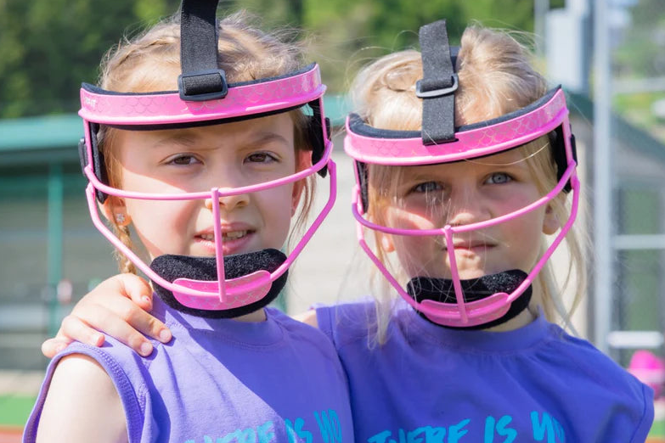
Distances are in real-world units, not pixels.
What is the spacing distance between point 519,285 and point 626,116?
18.2 m

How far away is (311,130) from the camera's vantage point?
217 cm

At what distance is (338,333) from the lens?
2.43m

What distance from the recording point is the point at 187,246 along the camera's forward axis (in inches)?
74.6

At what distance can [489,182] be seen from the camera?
7.33ft

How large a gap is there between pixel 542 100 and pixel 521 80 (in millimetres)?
142

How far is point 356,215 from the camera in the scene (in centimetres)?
227

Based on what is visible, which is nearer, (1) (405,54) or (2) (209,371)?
(2) (209,371)

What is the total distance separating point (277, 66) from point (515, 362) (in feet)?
3.03

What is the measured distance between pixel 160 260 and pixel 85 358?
249mm

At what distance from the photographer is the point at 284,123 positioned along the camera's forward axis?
6.66 ft

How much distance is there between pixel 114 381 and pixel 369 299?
1042 millimetres

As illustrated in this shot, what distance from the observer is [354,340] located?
7.91 feet

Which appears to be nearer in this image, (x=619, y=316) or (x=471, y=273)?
(x=471, y=273)

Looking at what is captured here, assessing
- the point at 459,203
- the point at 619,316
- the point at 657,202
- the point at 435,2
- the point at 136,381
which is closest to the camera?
the point at 136,381

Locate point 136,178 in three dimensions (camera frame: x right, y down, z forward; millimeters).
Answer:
(-392, -86, 1909)

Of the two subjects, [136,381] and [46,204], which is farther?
[46,204]

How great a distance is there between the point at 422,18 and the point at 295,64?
4235cm

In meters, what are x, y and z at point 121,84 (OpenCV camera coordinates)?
(-0.44, -0.29, 2.00)

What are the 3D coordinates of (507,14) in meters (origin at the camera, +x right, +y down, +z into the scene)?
(7.58, -8.96, 41.49)

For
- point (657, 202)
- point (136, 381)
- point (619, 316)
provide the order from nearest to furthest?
point (136, 381) → point (619, 316) → point (657, 202)

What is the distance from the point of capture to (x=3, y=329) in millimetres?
16917

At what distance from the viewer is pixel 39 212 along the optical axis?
16.1m
